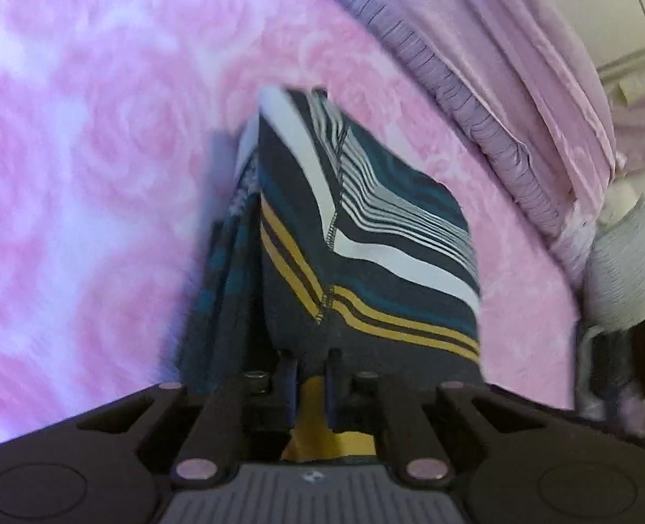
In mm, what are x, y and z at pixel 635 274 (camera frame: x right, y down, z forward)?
(874, 31, 832)

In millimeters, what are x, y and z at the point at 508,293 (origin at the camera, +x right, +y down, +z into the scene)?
(287, 47, 552)

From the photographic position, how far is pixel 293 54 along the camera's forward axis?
32.9cm

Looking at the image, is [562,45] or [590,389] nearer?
[562,45]

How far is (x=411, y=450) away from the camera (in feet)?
0.216

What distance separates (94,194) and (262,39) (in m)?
0.217

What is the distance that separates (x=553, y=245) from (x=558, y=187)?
0.195 metres

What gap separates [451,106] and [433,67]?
0.072 metres

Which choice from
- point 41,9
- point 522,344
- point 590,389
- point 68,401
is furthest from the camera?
point 590,389

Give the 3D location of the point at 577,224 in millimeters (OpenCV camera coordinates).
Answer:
(556, -84, 718)

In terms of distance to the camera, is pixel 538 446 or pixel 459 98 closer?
pixel 538 446

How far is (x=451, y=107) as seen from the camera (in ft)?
1.734

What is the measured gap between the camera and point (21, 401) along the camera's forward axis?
12.1 cm

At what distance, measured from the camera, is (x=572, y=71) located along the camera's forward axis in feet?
1.469

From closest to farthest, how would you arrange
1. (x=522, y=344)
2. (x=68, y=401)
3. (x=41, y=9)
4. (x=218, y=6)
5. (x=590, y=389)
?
1. (x=68, y=401)
2. (x=41, y=9)
3. (x=218, y=6)
4. (x=522, y=344)
5. (x=590, y=389)

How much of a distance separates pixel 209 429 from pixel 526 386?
60.0 cm

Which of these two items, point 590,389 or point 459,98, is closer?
point 459,98

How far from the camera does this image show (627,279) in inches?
32.61

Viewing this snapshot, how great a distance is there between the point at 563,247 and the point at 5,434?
3.158ft

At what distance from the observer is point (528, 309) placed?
613 millimetres

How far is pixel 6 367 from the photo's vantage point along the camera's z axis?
0.396 feet

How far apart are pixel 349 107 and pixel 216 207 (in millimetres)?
204

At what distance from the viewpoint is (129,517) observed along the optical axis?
0.145 ft
